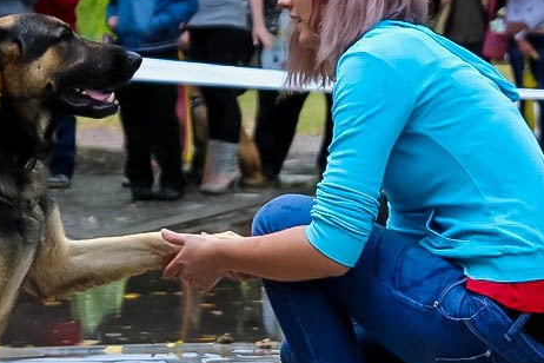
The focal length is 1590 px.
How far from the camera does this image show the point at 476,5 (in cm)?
1468

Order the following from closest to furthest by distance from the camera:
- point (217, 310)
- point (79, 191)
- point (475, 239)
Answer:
point (475, 239)
point (217, 310)
point (79, 191)

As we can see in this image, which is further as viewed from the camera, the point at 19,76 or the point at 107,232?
the point at 107,232

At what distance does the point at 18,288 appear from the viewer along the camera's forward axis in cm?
463

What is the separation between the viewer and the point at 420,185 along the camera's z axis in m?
4.32

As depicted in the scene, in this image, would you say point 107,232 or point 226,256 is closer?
point 226,256

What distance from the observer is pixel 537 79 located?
15.2 m

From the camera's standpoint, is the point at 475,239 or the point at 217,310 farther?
the point at 217,310

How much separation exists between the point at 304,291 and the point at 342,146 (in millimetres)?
475

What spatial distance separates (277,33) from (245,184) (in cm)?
128

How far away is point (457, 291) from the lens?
13.9 feet

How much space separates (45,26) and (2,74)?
0.67 ft

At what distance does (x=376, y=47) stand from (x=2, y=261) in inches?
48.0

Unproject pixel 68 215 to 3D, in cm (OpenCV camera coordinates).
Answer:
(-144, 24, 1125)

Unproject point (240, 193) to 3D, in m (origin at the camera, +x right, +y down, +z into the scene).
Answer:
(-0.25, 0.10, 12.68)

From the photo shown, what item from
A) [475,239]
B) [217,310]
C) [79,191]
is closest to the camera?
[475,239]

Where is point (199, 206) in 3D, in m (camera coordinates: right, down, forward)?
(-0.53, 0.19, 11.74)

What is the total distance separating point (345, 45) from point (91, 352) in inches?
112

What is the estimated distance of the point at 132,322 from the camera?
761 centimetres

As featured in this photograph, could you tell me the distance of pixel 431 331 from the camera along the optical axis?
14.0 ft

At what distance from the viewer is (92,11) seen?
37.9 metres

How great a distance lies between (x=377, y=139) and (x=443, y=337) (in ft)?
1.85

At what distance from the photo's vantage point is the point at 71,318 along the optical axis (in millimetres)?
7678
